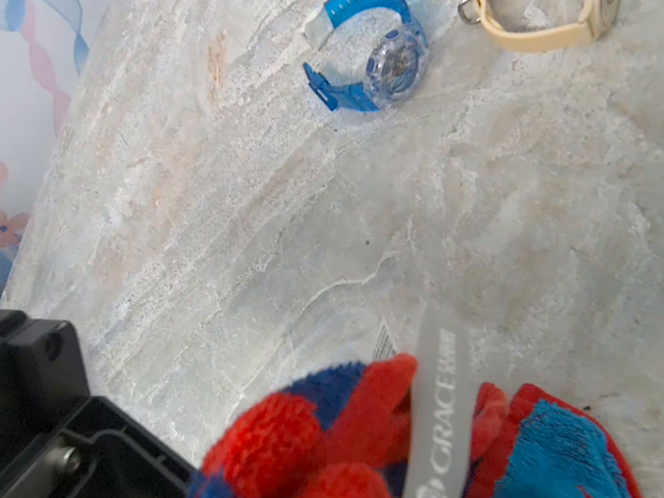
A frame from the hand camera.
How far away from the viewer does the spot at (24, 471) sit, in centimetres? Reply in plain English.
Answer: The distance between the lens and the spot at (24, 471) is 12.1 cm.
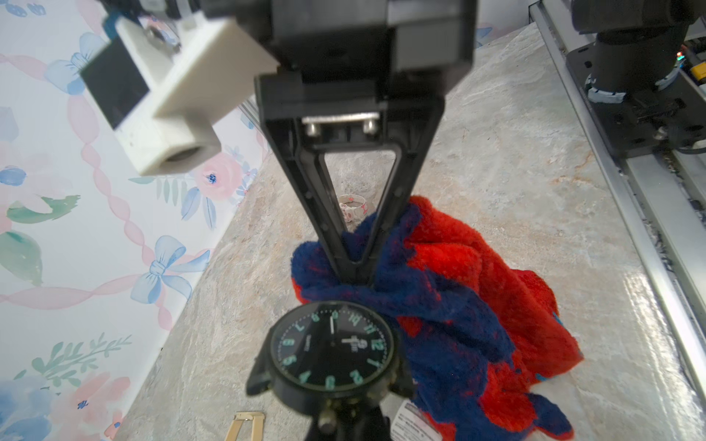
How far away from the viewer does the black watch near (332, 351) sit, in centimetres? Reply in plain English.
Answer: The distance between the lens and the black watch near (332, 351) is 6.8 cm.
